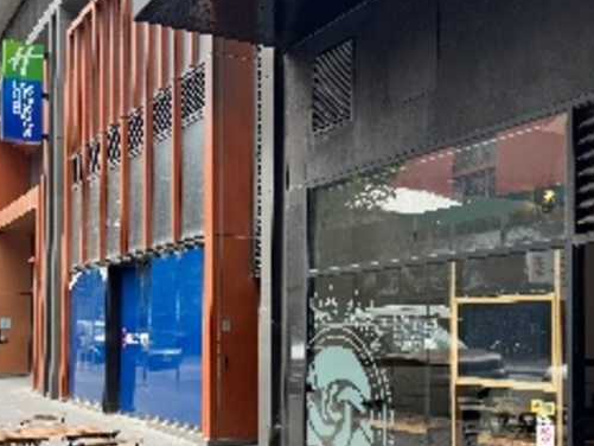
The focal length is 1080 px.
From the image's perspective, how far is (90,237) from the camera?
23.6 metres

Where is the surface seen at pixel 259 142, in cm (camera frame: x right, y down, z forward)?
(-55, -117, 1597)

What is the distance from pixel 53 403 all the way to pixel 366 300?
15.3m

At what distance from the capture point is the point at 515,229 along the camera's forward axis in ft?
28.1

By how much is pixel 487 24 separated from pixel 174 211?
970 cm

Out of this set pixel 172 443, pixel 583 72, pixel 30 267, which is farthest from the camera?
pixel 30 267

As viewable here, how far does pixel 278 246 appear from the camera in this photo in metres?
13.1

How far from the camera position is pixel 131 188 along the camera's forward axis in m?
20.7

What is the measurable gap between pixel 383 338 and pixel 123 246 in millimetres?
10878

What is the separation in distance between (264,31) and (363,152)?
7.04 ft

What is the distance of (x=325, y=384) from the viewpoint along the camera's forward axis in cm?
1177

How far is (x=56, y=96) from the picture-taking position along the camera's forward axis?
27558mm

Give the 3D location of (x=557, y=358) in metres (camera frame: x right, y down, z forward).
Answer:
(1.93, 1.00, 7.87)

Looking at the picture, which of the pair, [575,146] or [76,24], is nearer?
[575,146]

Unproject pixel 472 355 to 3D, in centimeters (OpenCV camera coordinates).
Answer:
(148, 111, 901)

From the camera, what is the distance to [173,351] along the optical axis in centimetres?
1795

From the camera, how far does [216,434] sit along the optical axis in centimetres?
1557

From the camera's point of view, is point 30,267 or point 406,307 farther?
point 30,267

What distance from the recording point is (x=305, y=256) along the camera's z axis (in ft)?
40.3

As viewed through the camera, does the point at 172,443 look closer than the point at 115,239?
Yes

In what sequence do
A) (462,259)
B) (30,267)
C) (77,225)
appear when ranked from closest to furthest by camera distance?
(462,259) < (77,225) < (30,267)

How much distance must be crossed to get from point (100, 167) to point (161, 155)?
403 centimetres

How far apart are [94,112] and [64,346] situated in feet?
18.0
